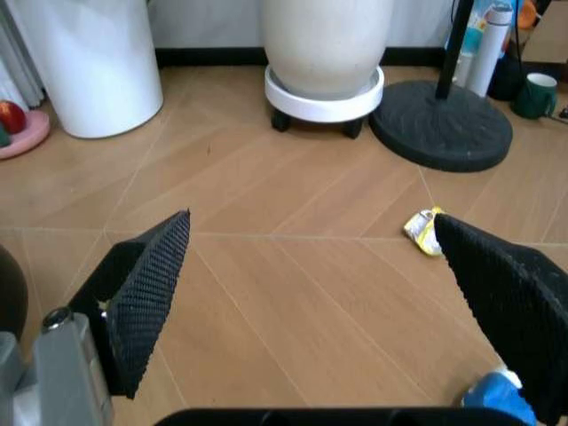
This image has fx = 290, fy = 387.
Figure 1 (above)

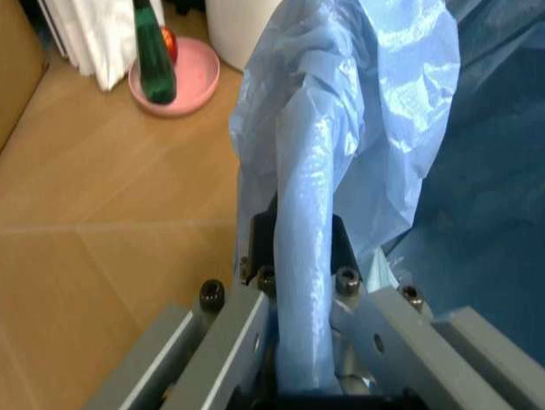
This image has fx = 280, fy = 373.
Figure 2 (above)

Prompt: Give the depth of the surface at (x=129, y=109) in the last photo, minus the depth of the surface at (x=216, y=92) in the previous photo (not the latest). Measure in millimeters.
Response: -485

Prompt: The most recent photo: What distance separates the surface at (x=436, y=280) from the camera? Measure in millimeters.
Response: 240

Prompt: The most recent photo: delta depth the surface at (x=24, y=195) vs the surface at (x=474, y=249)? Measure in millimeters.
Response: 296

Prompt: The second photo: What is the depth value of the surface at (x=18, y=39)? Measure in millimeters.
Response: 582

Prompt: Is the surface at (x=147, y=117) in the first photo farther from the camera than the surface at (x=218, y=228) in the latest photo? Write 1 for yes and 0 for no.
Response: 1

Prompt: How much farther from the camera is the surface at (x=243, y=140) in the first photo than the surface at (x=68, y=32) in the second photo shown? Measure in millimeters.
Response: 298

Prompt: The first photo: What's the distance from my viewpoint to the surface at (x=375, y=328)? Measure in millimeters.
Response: 511

